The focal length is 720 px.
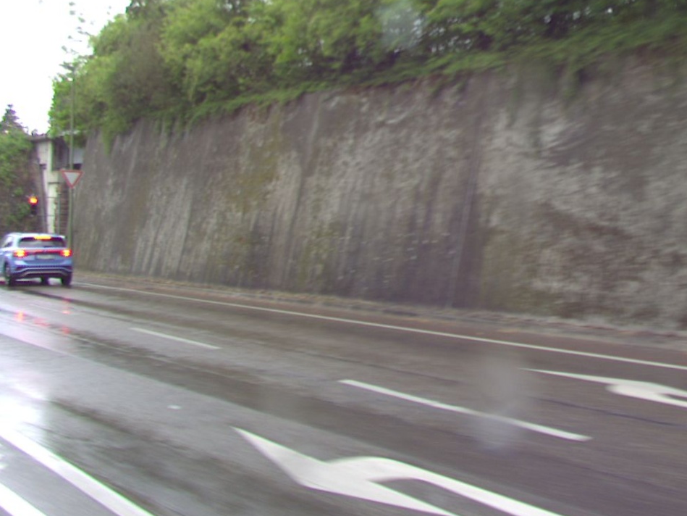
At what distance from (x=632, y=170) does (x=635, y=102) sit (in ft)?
3.51

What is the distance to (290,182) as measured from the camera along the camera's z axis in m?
18.4

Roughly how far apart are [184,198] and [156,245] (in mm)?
2000

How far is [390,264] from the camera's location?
1440cm

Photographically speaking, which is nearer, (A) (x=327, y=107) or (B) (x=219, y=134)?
(A) (x=327, y=107)

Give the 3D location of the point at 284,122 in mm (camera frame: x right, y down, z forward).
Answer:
(-1485, -3429, 19168)

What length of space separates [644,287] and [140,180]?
20802mm

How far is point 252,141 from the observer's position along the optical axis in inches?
810

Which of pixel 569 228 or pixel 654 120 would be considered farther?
pixel 569 228

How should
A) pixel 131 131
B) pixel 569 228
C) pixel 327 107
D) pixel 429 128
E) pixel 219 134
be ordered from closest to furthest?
1. pixel 569 228
2. pixel 429 128
3. pixel 327 107
4. pixel 219 134
5. pixel 131 131

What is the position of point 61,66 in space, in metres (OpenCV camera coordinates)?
(-12.21, -8.25, 34.15)

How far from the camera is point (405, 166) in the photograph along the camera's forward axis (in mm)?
14757

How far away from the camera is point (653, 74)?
10.2 m

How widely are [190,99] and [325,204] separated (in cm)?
932

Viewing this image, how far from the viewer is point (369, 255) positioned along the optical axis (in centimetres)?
1505

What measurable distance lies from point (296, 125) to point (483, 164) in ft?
23.6

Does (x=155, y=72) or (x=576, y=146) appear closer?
(x=576, y=146)

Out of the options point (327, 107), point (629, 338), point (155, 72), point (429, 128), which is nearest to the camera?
point (629, 338)

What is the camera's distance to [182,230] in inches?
909

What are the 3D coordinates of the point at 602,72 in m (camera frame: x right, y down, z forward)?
(4.14, -2.90, 10.99)

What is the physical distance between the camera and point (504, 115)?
1261 centimetres

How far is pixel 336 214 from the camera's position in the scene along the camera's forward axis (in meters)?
16.3

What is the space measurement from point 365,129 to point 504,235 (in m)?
5.29
